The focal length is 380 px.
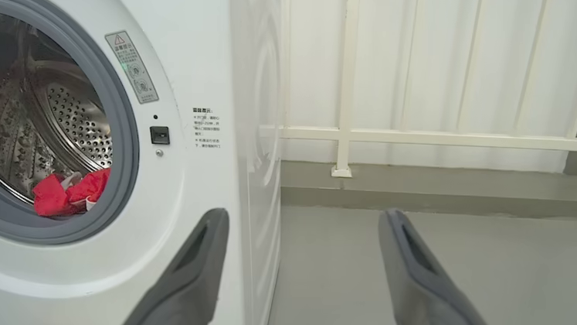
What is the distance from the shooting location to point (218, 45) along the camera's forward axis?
0.401m

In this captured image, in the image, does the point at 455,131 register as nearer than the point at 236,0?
No

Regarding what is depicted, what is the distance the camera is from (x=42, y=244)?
21.06 inches

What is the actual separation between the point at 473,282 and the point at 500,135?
65.8cm

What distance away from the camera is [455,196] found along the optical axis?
4.141ft

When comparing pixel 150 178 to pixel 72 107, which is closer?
pixel 150 178

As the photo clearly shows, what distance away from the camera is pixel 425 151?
1.491m

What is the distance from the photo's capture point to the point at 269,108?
67.6 cm

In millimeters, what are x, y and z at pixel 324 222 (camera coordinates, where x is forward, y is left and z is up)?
(1224, -117, -195)

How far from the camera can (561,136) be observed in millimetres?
1341

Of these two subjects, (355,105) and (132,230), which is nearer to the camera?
(132,230)

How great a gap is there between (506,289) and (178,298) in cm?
103.8

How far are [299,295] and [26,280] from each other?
21.51 inches

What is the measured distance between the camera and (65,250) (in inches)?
20.92

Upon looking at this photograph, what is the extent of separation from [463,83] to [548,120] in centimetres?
33.3

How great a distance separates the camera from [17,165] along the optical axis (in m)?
0.645

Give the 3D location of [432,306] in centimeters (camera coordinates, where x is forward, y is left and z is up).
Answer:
(7.8, -3.1, -3.1)
